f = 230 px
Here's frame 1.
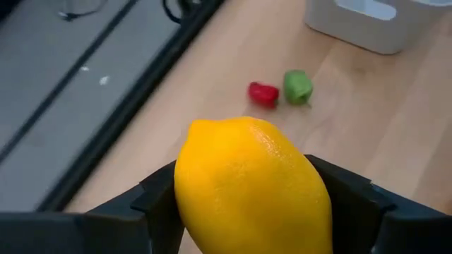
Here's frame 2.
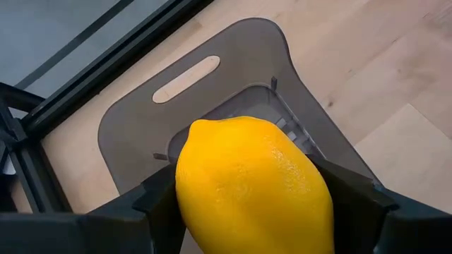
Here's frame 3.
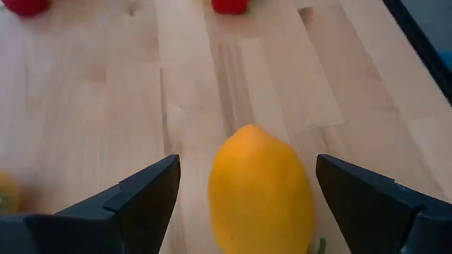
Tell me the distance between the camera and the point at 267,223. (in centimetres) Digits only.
10.1

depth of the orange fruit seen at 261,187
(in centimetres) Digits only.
10.5

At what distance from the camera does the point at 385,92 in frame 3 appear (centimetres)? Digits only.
18.9

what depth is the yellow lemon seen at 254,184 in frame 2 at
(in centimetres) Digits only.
6.6

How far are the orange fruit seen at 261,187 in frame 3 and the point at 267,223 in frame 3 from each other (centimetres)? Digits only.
1.6

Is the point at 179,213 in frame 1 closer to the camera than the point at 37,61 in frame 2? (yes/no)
yes

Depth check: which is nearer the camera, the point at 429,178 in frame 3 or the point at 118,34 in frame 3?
point at 429,178 in frame 3

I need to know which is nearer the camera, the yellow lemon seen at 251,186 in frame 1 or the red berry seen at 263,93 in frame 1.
yellow lemon

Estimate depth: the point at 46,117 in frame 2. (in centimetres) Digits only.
24.1

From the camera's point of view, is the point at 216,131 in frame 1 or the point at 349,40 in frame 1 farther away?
point at 349,40 in frame 1

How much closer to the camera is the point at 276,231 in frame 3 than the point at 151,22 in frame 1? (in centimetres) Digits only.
131.4

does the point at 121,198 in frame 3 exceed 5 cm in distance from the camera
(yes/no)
yes

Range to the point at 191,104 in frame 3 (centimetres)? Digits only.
18.5

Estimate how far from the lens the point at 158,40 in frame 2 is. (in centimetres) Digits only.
24.8

